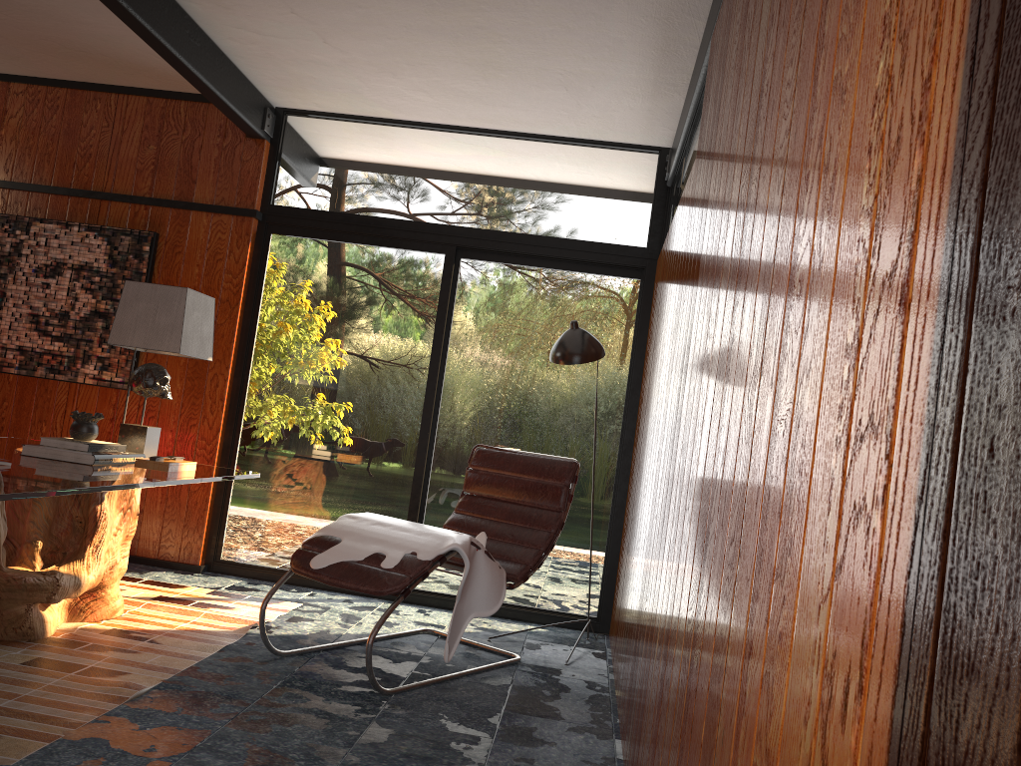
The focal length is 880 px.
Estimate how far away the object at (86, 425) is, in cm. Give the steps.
Endpoints: (71, 417), (103, 417)
Physical size ≈ 12.5 cm
Apparent size = 103 − 71 = 32 px
Distance = focal length × physical size ÷ apparent size = 880 × 12.5 ÷ 32 = 343.8 cm
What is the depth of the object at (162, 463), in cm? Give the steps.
Endpoints: (135, 463), (196, 464)
Physical size ≈ 23.9 cm
Apparent size = √((196 − 135)² + (464 − 463)²) = 61 px
Distance = focal length × physical size ÷ apparent size = 880 × 23.9 ÷ 61 = 344.8 cm
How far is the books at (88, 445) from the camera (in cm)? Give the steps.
Endpoints: (40, 442), (126, 448)
Physical size ≈ 32.9 cm
Apparent size = √((126 − 40)² + (448 − 442)²) = 86 px
Distance = focal length × physical size ÷ apparent size = 880 × 32.9 ÷ 86 = 336.7 cm
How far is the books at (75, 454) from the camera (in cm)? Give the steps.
Endpoints: (22, 451), (135, 461)
Physical size ≈ 43.1 cm
Apparent size = √((135 − 22)² + (461 − 451)²) = 113 px
Distance = focal length × physical size ÷ apparent size = 880 × 43.1 ÷ 113 = 335.6 cm
